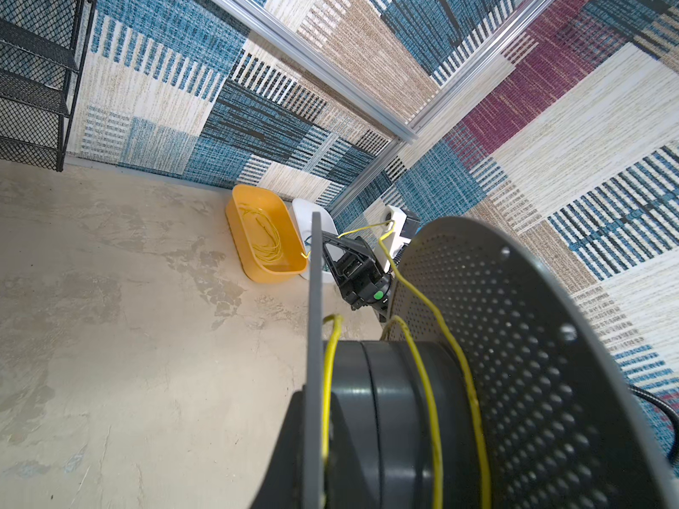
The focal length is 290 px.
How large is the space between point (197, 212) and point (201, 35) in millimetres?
326

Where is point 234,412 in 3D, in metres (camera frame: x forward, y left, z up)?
(0.474, 0.179, -0.247)

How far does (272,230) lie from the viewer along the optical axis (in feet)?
2.526

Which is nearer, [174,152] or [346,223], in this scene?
[174,152]

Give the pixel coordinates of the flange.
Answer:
(313, 309)

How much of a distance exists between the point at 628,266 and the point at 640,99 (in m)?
0.312

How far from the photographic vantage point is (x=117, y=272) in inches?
17.77

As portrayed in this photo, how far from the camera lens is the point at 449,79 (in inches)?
32.04

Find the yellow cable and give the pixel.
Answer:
[428,397]

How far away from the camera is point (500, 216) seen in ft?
2.517

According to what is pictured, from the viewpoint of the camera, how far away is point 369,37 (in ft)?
1.972

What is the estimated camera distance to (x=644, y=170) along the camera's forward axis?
607mm

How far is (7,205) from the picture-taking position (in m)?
0.387

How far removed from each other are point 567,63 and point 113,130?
0.994m

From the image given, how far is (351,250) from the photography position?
417 mm

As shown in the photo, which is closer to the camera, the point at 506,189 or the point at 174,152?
the point at 174,152

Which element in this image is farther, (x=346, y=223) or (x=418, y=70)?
(x=346, y=223)

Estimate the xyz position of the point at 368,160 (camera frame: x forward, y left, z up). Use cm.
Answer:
(97.4, -9.4, 30.1)

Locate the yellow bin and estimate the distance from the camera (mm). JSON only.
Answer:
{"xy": [235, 211], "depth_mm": 643}

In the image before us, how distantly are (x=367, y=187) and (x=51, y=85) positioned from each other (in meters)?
0.832
